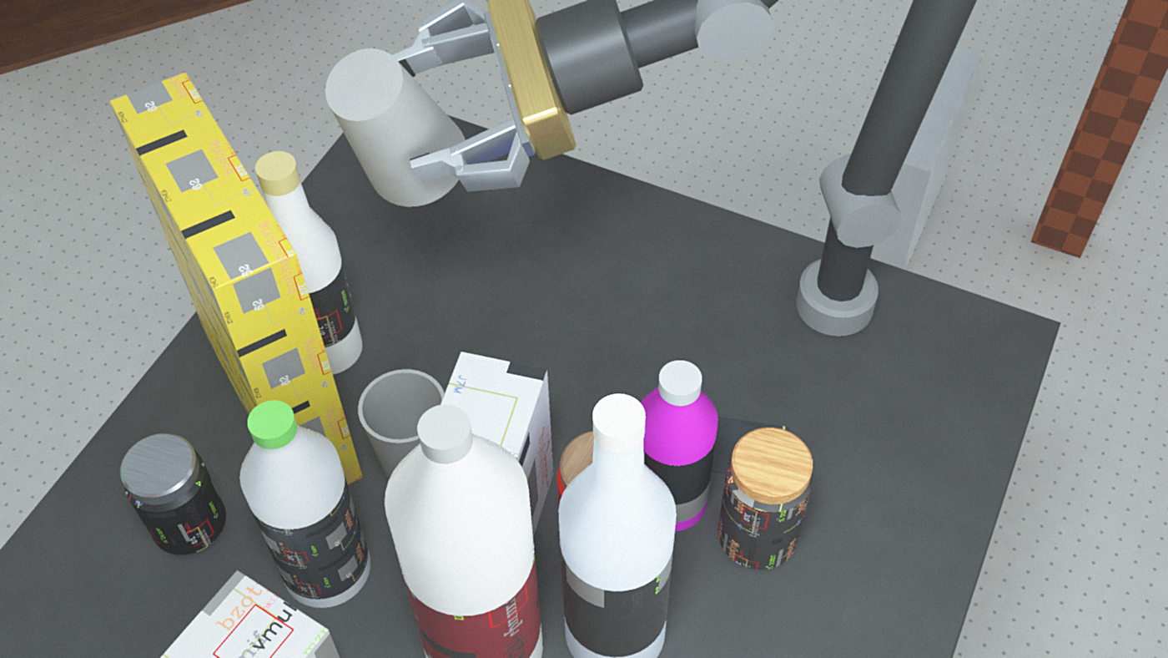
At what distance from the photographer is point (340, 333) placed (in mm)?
1096

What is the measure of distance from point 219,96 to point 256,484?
2.00 m

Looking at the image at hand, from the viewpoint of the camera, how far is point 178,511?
0.97 metres

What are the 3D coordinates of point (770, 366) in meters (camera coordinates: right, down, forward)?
(0.163, 0.032, 1.131)

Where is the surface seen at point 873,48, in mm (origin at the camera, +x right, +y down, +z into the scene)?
(621, -601, 2770)

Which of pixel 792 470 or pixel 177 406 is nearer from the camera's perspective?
pixel 792 470

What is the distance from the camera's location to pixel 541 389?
0.94m

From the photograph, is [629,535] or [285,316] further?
[285,316]

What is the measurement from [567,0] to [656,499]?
2.23 meters

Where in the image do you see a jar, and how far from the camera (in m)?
(173, 493), 0.957 m

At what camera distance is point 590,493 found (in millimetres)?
798

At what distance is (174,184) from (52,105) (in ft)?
6.67

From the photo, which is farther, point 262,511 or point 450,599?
point 262,511

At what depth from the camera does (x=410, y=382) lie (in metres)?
1.01

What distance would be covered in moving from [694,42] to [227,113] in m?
1.99

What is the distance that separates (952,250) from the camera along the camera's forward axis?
2431 millimetres

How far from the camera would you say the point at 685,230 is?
4.022 feet

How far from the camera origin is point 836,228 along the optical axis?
1.04 m
